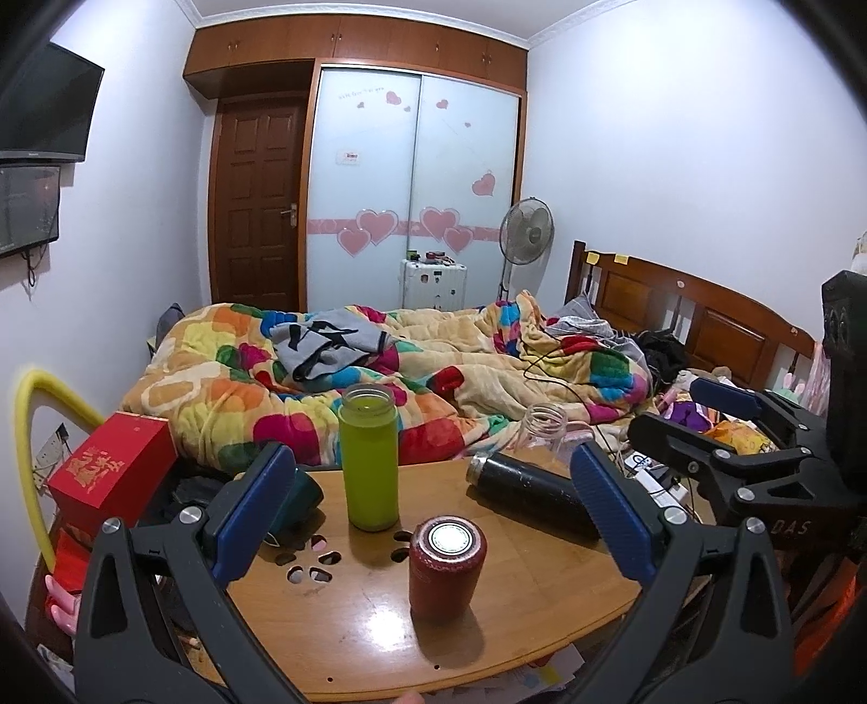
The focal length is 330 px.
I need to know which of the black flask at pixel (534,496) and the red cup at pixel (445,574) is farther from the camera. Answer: black flask
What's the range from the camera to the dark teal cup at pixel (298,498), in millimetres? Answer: 330
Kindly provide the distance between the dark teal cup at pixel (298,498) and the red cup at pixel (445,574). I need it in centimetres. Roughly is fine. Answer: 21
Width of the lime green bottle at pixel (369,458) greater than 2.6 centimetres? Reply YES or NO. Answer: YES
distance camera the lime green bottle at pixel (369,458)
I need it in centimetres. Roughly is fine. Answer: 32
